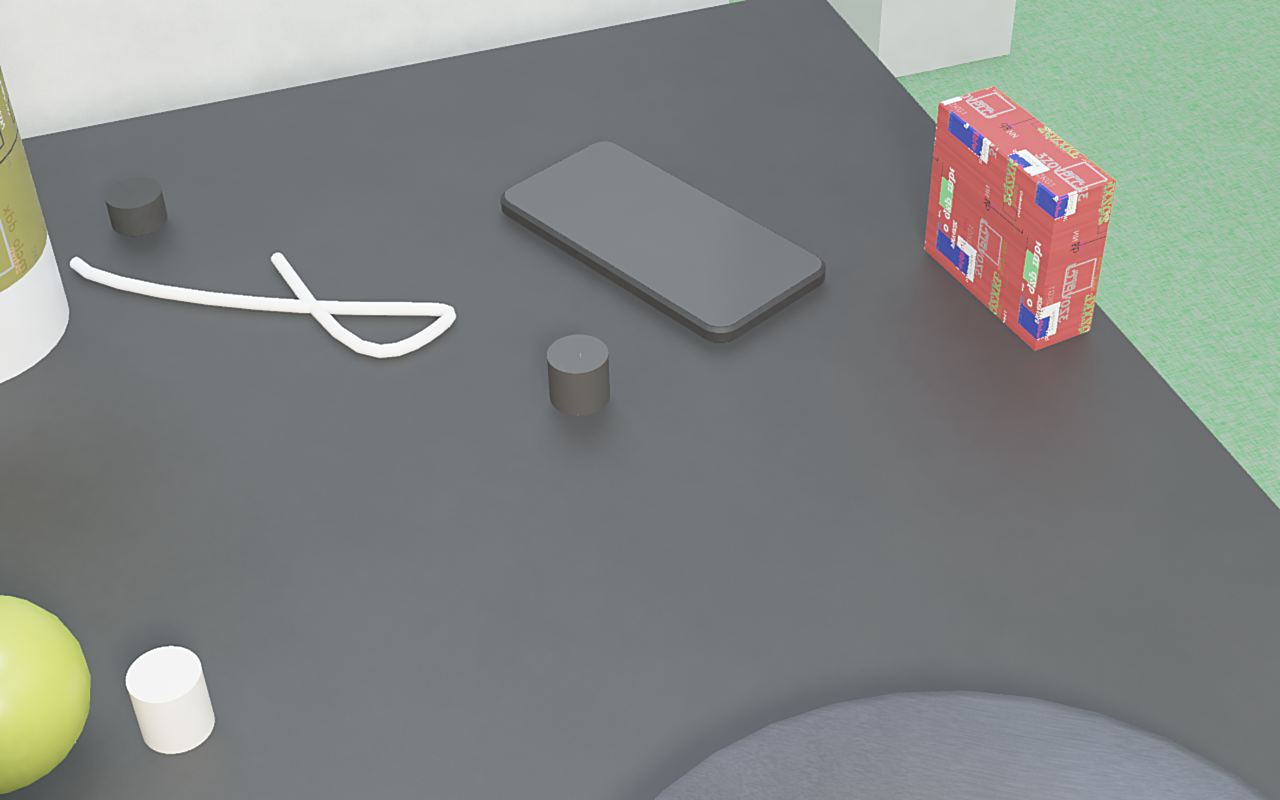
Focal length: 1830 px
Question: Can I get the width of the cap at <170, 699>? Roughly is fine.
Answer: 2 cm

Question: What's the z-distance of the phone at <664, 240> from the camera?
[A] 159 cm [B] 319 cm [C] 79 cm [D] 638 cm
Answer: [C] 79 cm

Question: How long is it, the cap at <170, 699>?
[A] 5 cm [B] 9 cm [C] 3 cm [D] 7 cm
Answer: [C] 3 cm

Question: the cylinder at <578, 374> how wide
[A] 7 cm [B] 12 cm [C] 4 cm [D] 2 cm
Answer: [D] 2 cm

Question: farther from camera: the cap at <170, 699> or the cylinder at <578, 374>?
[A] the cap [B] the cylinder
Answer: [B] the cylinder

